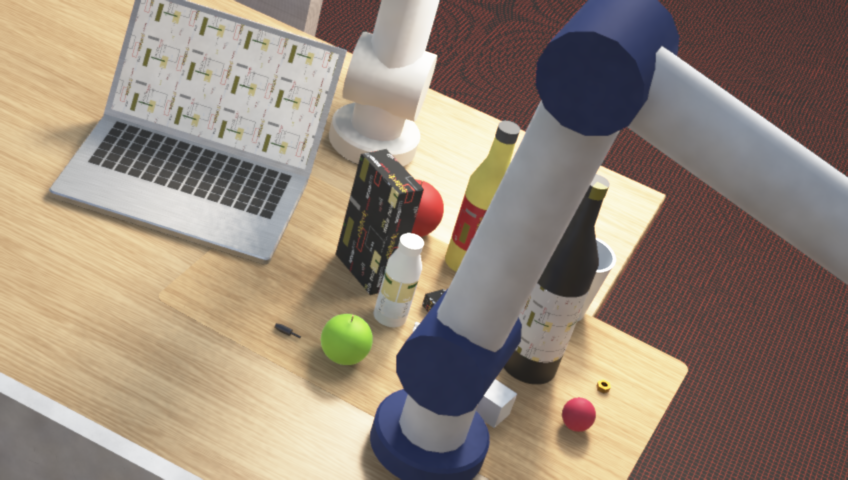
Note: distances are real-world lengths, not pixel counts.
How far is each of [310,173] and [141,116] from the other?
25.6 cm

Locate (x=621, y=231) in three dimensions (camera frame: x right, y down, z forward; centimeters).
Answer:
(29.7, -1.3, 221.8)

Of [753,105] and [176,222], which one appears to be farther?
[753,105]

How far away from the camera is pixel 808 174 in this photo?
1.363 metres

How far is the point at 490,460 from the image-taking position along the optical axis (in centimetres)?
177.4

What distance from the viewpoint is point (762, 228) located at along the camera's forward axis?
3.845 metres

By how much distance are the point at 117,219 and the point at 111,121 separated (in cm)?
20.9

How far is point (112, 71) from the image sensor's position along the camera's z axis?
87.91 inches

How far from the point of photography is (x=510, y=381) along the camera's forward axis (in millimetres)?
1894

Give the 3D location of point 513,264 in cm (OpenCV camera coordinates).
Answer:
(9.3, 2.5, 153.2)

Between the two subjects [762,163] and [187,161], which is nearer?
[762,163]

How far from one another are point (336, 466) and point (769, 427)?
175.0 cm

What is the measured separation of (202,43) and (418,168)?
0.372m

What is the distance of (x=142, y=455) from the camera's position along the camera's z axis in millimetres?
1309

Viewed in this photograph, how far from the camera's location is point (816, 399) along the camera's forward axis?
3342 millimetres

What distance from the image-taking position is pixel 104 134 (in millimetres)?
2083

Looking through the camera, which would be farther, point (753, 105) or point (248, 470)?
point (753, 105)
